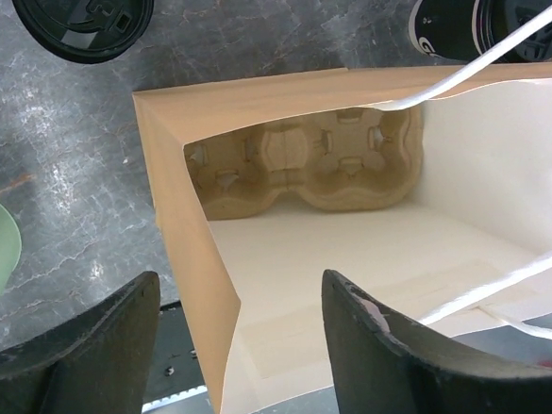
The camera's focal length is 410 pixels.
How far left or right of the fingertips is the black lid at (86, 30), in centimetres? Tell me briefly. Answer: Just about 11.0 cm left.
How far does the arm still need to advance before the fingertips are even with the black lid at (86, 30), in centimetres? Tell me briefly. Answer: 21.4 cm from the fingertips.
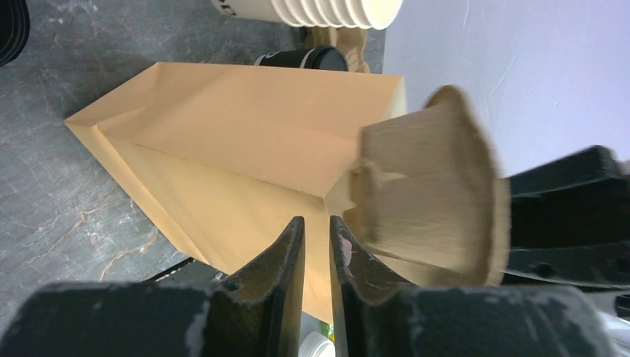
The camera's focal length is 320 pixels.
How far left or right of the fingertips is the kraft-brown paper bag at (221, 140), in centimetres? Tell me briefly. Answer: Just about 5.8 cm left.
How far does the arm still need to advance before the fingertips are even with the kraft-brown paper bag at (221, 140), in centimetres? Tell me briefly. Answer: 6.4 cm from the fingertips.
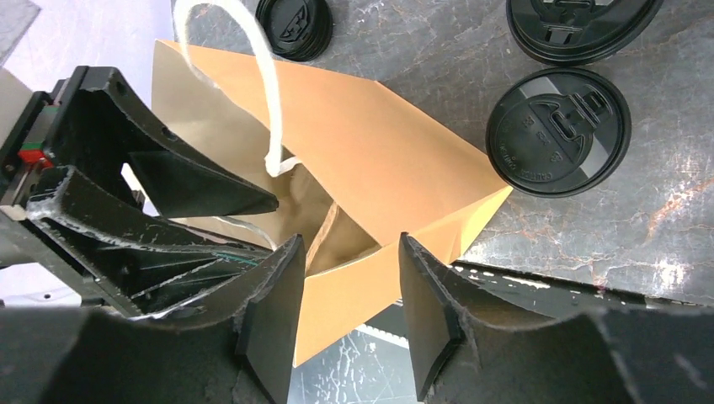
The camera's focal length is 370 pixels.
How far left or right of the fingertips is the black lid at (558, 130), in centimetres? Tell me briefly. Answer: Just about 13.8 cm right.
How far does the arm still need to advance before the fingertips are even with the paper bag at (390, 178), in centimetres? Tell me briefly. Answer: 6.8 cm from the fingertips.
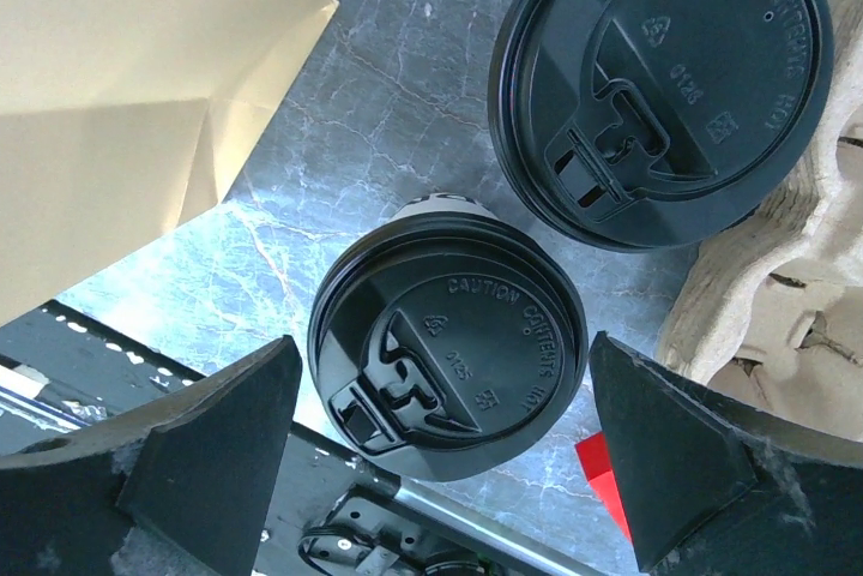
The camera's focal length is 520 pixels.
How far left or right of the fingertips is the brown paper bag at (114, 95), in centimetres? Tell me briefly. Answer: Just about 8.0 cm left.
How far does the arm still need to advance before the fingertips are even with the brown paper bag at (114, 95), in centimetres? Tell me briefly. Answer: 3.4 cm from the fingertips.
